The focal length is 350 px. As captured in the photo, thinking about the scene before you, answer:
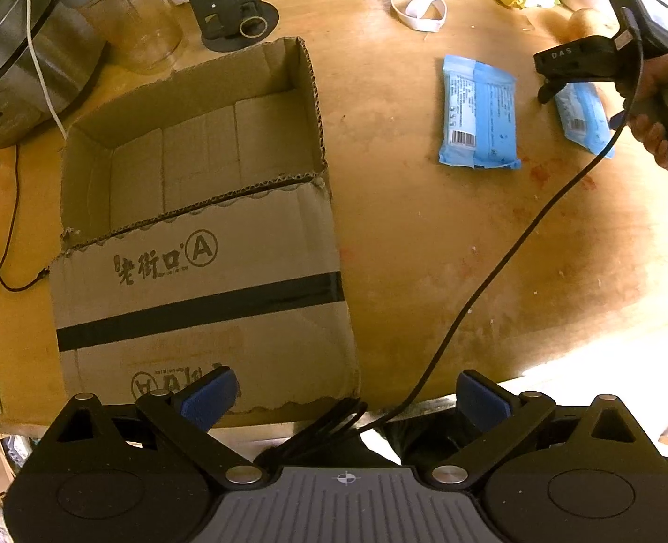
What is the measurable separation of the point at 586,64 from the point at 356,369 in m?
0.30

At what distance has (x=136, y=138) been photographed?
0.978 ft

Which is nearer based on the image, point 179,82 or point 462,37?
point 179,82

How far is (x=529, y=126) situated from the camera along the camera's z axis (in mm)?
289

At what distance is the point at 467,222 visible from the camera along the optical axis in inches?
11.10

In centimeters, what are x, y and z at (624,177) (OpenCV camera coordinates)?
(32.3, -11.2, 28.0)

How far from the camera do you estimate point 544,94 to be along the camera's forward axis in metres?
0.27

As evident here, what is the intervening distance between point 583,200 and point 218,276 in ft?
1.10

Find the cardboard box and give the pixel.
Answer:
[198, 157]

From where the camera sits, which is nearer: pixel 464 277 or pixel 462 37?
pixel 464 277

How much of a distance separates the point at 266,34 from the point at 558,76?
296 millimetres

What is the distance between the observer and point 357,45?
306 mm

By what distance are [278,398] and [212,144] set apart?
23.2cm

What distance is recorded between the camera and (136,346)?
0.20 m

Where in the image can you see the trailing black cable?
(503, 260)

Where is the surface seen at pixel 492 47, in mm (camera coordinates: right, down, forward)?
(174, -254, 301)

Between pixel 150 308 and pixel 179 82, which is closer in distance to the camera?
pixel 150 308

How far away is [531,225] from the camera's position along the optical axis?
0.916 ft

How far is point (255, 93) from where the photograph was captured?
0.29m
